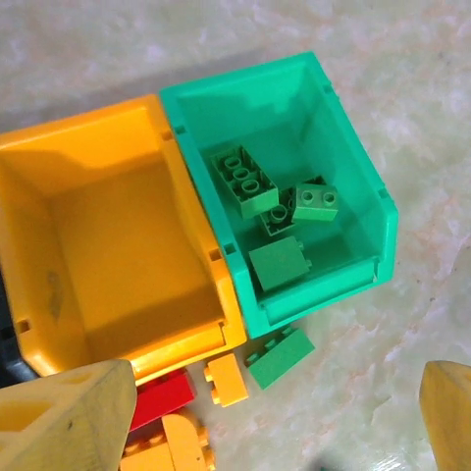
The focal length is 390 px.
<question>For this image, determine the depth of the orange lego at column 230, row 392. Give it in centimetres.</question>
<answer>26.4 cm</answer>
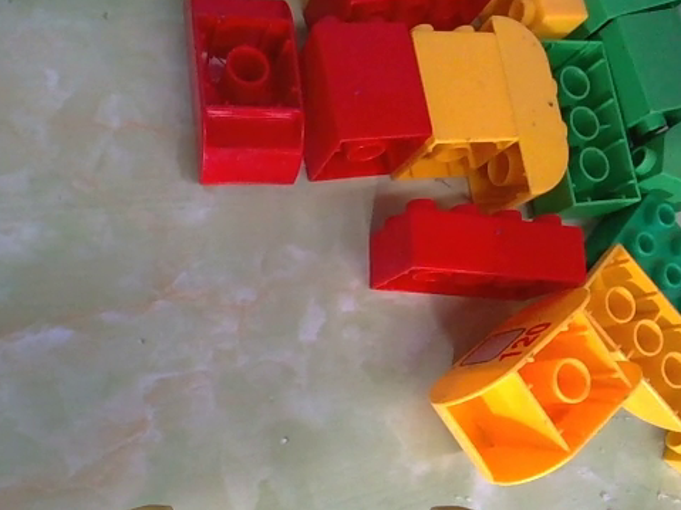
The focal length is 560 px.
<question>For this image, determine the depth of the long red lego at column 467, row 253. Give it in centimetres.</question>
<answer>17.1 cm</answer>
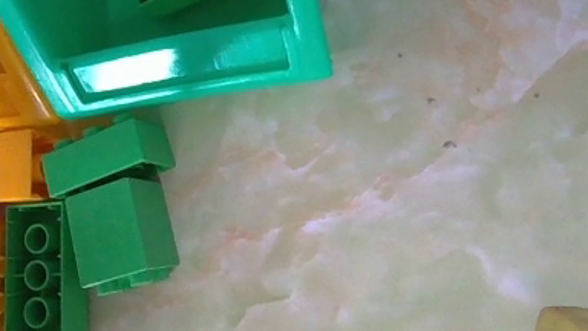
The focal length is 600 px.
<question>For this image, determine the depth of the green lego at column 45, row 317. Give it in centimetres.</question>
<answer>26.7 cm</answer>
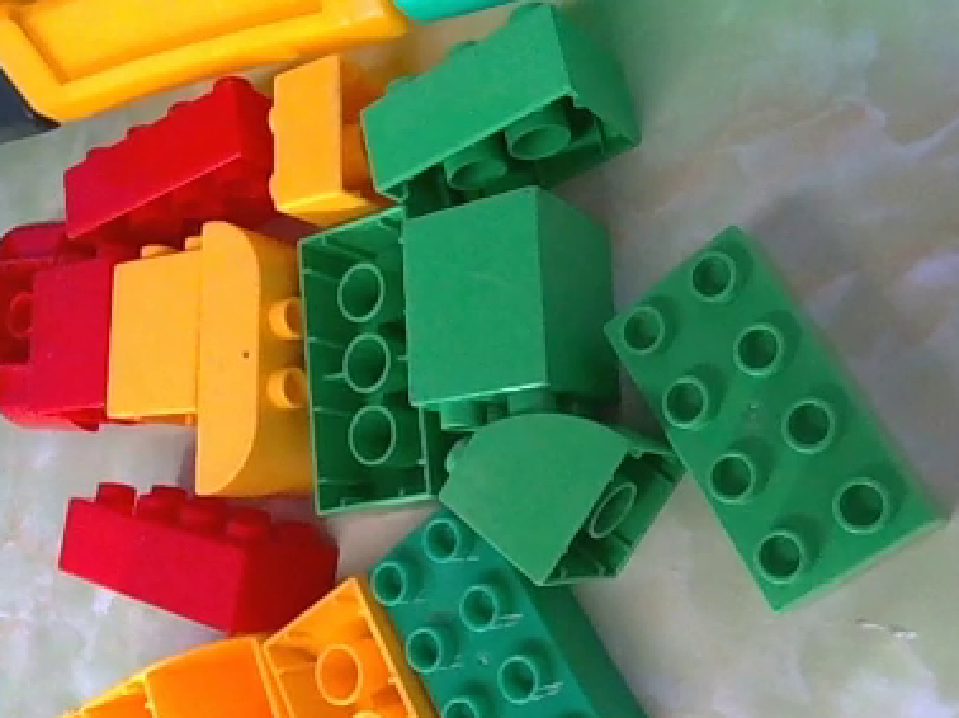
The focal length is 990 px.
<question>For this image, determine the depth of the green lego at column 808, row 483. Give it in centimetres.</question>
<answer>17.0 cm</answer>
